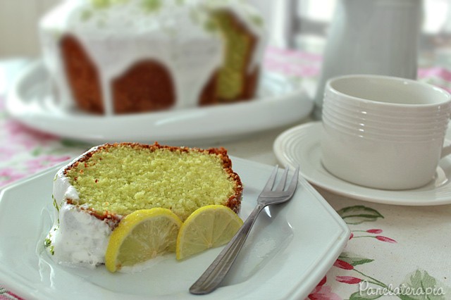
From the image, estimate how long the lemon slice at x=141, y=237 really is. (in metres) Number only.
0.055
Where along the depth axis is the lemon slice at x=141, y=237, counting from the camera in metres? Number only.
0.470
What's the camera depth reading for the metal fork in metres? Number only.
0.484
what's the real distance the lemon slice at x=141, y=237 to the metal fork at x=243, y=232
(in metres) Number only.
0.068
